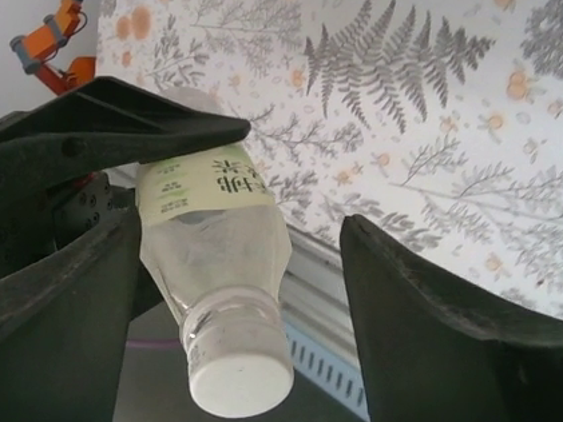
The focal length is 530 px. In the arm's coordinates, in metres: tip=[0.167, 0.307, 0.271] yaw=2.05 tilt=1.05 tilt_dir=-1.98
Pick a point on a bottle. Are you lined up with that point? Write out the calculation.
Bottle: pixel (214, 250)
Going straight down, the gripper lands at: (553, 149)
Offset right in the picture ≈ -0.020 m
Offset up in the picture ≈ -0.015 m
Picture right, in the arm's axes = (cos(yaw), sin(yaw)) = (cos(2.05), sin(2.05)) = (-0.461, 0.887)
Picture up, in the arm's axes = (-sin(yaw), cos(yaw)) = (-0.887, -0.461)
Move = offset right * picture right + offset up * picture up = -0.020 * (-0.461, 0.887) + (-0.015) * (-0.887, -0.461) = (0.023, -0.011) m
Target = tip + move = (0.167, 0.307) + (0.023, -0.011) = (0.190, 0.296) m
Length of the move = sqrt(0.023^2 + (-0.011)^2) = 0.025 m
Lined up (within 0.02 m)? 0.025 >= 0.02, so no
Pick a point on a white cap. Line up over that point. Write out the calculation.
White cap: pixel (238, 357)
Going straight down, the gripper lands at: (553, 149)
Offset right in the picture ≈ 0.011 m, after correcting for the viewing angle (in raw pixels, the point is left of the landing spot)
Offset up in the picture ≈ -0.034 m
Picture right, in the arm's axes = (cos(yaw), sin(yaw)) = (cos(2.05), sin(2.05)) = (-0.461, 0.887)
Picture up, in the arm's axes = (-sin(yaw), cos(yaw)) = (-0.887, -0.461)
Move = offset right * picture right + offset up * picture up = 0.011 * (-0.461, 0.887) + (-0.034) * (-0.887, -0.461) = (0.025, 0.025) m
Target = tip + move = (0.167, 0.307) + (0.025, 0.025) = (0.192, 0.332) m
Length of the move = sqrt(0.025^2 + 0.025^2) = 0.035 m
Lined up before the move (within 0.02 m)? 0.035 >= 0.02, so no
